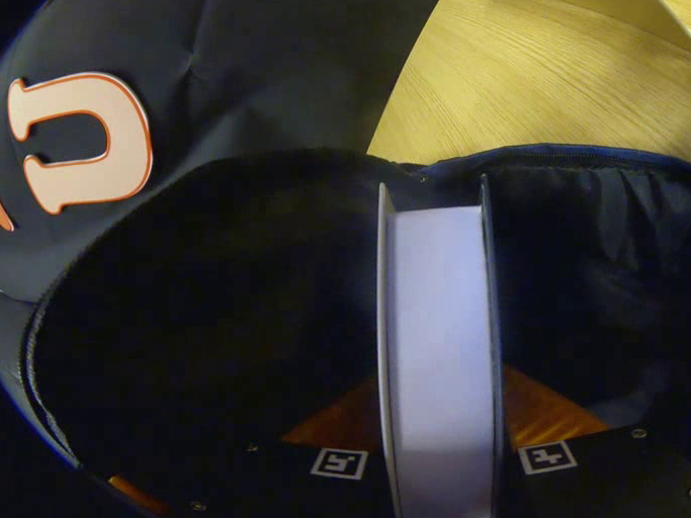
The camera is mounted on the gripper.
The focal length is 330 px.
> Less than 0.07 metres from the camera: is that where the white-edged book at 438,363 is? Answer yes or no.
no
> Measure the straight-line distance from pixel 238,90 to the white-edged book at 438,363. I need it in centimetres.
44.2 centimetres
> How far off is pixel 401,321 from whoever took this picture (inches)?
4.3 inches
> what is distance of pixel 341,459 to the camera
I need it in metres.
0.076 metres
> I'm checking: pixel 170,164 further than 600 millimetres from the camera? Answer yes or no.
no
